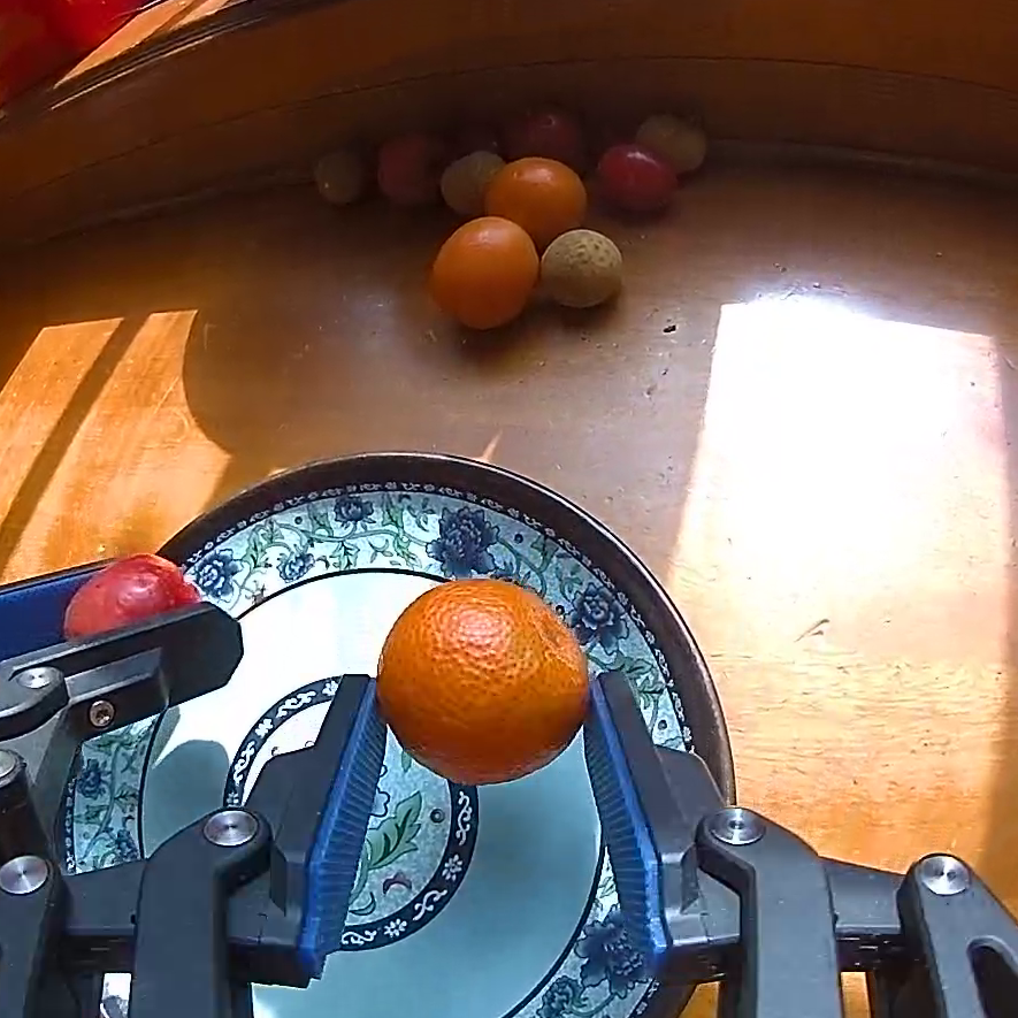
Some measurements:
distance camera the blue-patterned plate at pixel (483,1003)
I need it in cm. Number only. 12.4
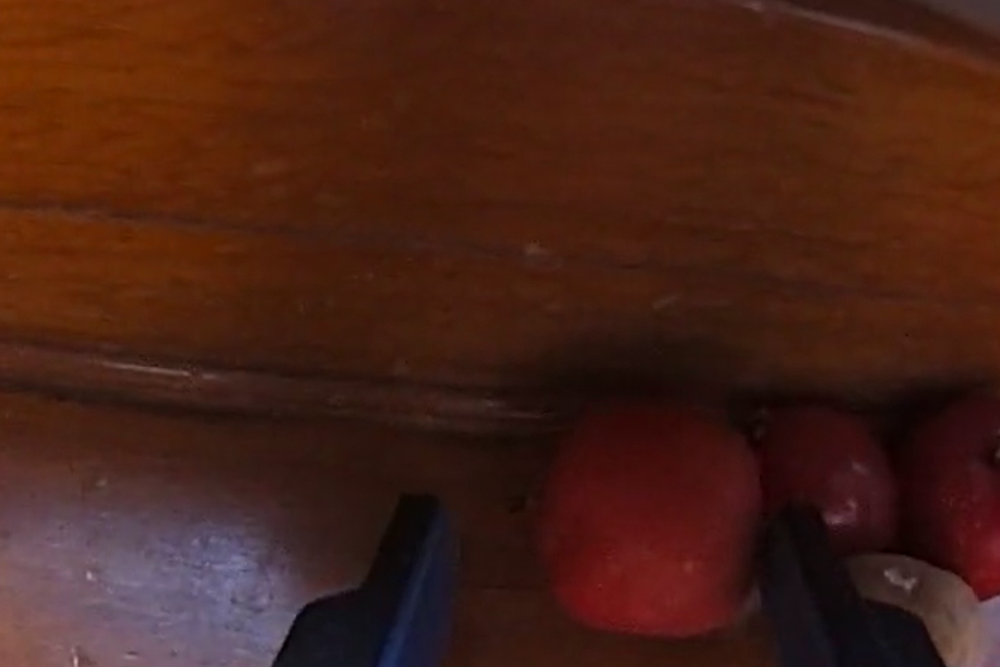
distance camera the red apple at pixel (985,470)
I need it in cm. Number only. 12.6
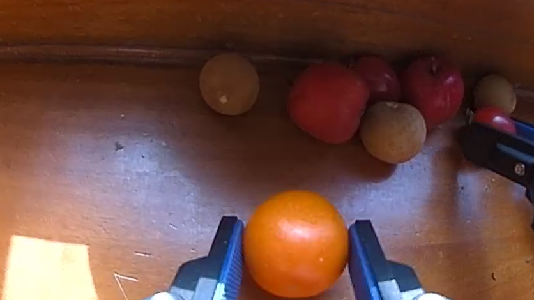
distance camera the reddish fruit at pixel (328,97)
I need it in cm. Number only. 14.7
